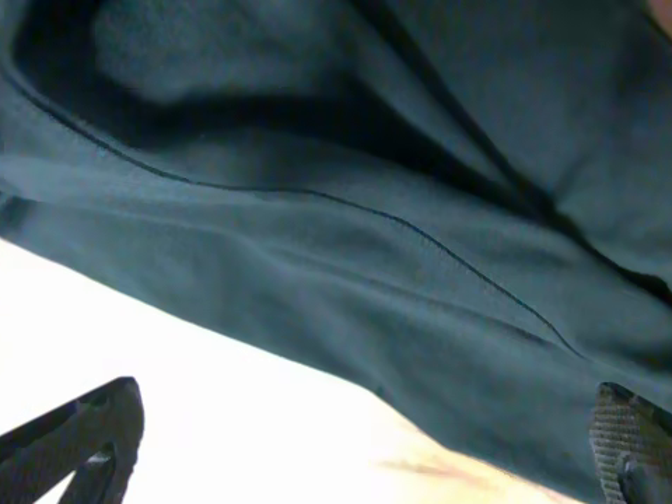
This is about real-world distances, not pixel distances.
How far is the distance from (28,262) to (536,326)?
0.651ft

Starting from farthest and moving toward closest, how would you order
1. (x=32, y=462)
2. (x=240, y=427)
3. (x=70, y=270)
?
(x=240, y=427)
(x=70, y=270)
(x=32, y=462)

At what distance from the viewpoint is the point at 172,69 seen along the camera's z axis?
15.1cm

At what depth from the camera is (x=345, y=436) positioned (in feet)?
0.683

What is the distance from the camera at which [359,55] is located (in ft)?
0.469

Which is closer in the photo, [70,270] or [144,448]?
[70,270]

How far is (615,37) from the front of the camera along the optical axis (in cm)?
13.2

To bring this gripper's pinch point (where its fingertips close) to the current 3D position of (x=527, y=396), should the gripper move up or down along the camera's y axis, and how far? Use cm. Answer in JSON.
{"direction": "down", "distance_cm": 2.7}

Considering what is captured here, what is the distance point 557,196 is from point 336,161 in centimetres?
7.8

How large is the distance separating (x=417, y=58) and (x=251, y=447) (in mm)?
182

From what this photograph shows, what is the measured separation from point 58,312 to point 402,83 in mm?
164

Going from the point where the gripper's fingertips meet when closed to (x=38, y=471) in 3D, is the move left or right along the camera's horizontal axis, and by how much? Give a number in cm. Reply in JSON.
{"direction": "left", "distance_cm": 5.0}

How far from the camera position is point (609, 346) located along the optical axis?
6.53 inches

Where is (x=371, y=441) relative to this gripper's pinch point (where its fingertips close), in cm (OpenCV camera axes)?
(1.0, 5.3, 11.4)

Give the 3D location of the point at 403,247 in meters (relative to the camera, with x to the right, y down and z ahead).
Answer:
(0.025, -0.002, 0.161)

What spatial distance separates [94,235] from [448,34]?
147mm

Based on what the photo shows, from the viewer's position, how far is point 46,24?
0.474 ft

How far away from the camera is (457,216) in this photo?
0.156m

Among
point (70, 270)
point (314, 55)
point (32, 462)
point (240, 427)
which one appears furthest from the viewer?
point (240, 427)

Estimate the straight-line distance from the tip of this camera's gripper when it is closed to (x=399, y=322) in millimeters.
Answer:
89

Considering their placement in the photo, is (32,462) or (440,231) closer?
(32,462)

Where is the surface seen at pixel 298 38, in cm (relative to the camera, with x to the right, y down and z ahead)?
(-1.1, -6.7, 14.3)

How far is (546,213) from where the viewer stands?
0.514ft

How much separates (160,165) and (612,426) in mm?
142

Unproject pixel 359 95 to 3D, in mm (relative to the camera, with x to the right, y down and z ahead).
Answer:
(8, -51, 148)

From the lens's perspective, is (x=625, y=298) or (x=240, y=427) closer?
(x=625, y=298)

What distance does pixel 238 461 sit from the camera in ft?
0.723
